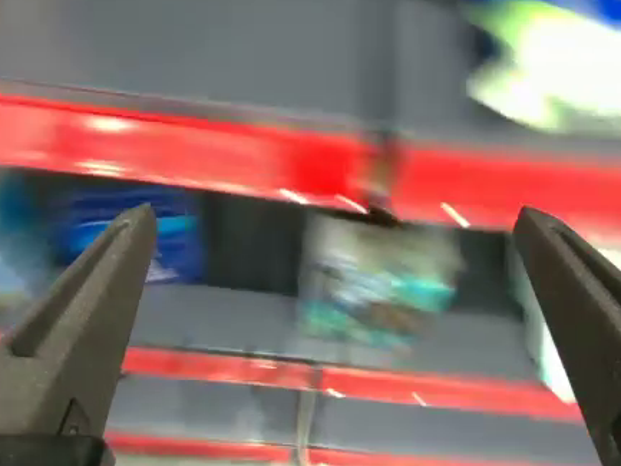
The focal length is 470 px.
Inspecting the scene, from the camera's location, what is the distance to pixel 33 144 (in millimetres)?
260

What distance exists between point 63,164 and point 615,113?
303 millimetres

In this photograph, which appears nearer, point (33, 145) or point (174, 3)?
point (33, 145)

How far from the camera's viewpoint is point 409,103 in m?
0.267

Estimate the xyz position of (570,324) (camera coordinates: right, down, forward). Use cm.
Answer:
(5.5, 1.9, 10.1)

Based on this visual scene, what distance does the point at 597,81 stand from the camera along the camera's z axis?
0.793ft

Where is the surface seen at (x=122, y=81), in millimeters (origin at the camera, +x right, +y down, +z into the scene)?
(-103, -84, 260)

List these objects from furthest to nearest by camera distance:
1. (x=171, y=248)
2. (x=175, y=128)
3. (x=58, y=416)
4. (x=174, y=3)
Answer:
(x=171, y=248), (x=174, y=3), (x=175, y=128), (x=58, y=416)

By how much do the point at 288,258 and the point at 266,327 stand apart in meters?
0.107

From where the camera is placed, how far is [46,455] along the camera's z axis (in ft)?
0.202

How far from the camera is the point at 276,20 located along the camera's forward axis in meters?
0.302

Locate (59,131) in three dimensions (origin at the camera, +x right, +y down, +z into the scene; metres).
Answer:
(-0.136, -0.055, 0.255)

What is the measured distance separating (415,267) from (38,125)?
334 mm

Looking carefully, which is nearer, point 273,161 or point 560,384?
point 273,161

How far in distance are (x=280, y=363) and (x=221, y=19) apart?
43.9 centimetres

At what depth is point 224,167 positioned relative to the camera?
261mm

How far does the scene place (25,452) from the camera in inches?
2.42

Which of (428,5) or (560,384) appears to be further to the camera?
(560,384)

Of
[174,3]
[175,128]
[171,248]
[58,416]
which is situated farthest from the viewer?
[171,248]

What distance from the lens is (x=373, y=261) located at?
0.456 m

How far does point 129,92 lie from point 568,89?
230 millimetres

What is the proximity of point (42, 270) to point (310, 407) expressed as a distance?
0.511 meters

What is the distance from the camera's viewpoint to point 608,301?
0.091 m
